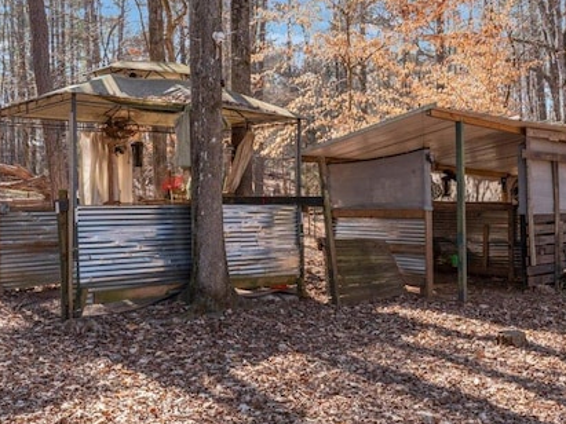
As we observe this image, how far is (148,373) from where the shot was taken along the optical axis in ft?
15.2

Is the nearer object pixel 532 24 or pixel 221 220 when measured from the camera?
pixel 221 220

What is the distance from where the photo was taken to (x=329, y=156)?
954cm

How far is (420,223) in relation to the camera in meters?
7.99

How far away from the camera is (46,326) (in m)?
6.04

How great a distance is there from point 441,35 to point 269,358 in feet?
32.1

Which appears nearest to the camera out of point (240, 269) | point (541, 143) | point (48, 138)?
point (240, 269)

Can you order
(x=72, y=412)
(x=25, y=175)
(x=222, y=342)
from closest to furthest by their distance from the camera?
(x=72, y=412)
(x=222, y=342)
(x=25, y=175)

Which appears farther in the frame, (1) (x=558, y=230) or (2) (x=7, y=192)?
(2) (x=7, y=192)

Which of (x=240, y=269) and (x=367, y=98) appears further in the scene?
(x=367, y=98)

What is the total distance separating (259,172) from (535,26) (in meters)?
9.34

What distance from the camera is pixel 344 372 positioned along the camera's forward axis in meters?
4.66

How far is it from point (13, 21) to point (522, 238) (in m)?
31.5

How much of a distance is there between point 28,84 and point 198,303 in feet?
76.0

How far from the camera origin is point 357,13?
42.5ft

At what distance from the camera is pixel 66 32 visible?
27.7 metres

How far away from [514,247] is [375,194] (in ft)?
7.67

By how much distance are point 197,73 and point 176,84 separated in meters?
1.13

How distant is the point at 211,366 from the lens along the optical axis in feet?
15.7

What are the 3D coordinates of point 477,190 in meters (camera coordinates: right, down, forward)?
(4.82, -0.53, 14.27)

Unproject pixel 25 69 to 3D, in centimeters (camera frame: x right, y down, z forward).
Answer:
(-1178, -656, 2753)

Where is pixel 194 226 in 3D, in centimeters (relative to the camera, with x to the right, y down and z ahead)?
(-94, 15, 639)

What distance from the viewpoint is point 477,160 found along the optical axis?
1016 centimetres
